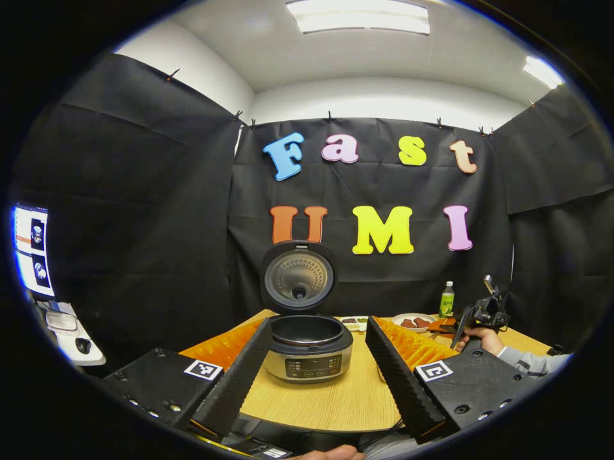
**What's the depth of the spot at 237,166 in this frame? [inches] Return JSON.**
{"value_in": 47.2}

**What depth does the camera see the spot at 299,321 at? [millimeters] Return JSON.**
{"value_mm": 527}

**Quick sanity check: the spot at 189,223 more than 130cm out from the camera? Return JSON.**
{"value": false}

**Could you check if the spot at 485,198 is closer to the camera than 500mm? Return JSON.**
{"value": false}

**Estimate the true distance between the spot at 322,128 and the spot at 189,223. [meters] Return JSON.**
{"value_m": 1.021}

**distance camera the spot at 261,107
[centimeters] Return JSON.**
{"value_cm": 171.3}

